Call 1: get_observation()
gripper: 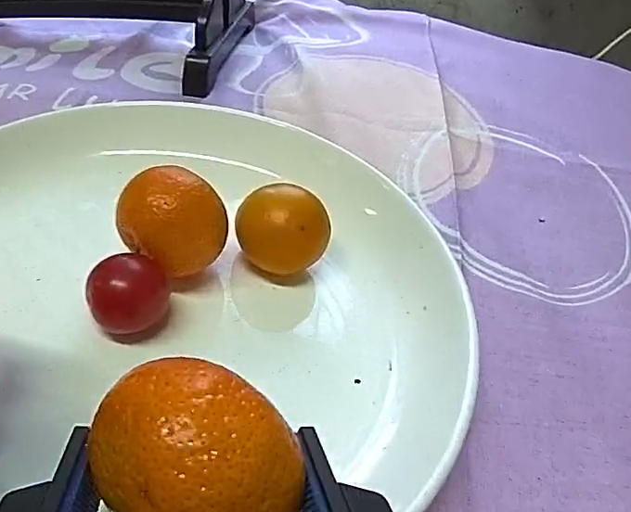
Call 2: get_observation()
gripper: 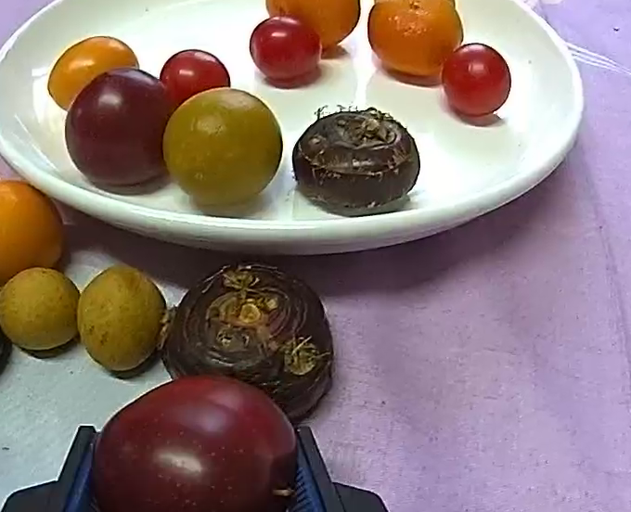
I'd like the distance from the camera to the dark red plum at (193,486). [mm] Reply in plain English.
The dark red plum at (193,486) has a depth from the camera of 90 millimetres.
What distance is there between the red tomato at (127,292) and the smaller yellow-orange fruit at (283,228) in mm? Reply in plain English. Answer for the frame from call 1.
The estimated distance from the smaller yellow-orange fruit at (283,228) to the red tomato at (127,292) is 67 millimetres.
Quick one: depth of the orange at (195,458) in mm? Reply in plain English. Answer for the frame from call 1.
Judging by eye, the orange at (195,458) is 89 millimetres from the camera.
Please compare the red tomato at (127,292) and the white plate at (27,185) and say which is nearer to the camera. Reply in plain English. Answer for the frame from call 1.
Between the red tomato at (127,292) and the white plate at (27,185), the one more in the foreground is the red tomato.
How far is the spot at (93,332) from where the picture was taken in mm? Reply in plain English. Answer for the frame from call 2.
The camera sees the spot at (93,332) at a depth of 145 millimetres.
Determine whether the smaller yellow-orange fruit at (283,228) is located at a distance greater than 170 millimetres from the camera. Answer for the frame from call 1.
yes
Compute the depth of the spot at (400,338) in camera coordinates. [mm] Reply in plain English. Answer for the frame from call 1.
The photo places the spot at (400,338) at a depth of 220 millimetres.
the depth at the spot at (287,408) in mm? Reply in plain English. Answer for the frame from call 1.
The camera is separated from the spot at (287,408) by 196 millimetres.
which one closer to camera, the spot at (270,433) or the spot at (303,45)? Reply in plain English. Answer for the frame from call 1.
Comparing the spot at (270,433) with the spot at (303,45), the nearer to the camera is the spot at (270,433).
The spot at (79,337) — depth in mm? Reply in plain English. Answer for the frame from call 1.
The photo places the spot at (79,337) at a depth of 203 millimetres.
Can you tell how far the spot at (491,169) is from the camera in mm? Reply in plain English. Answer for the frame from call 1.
The z-distance from the camera to the spot at (491,169) is 327 millimetres.
